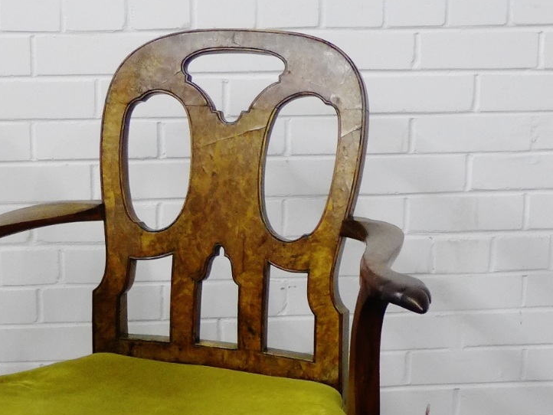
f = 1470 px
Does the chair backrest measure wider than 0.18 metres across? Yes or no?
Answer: Yes
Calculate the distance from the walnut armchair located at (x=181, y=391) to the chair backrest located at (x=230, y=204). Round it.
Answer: Approximately 0.3 metres
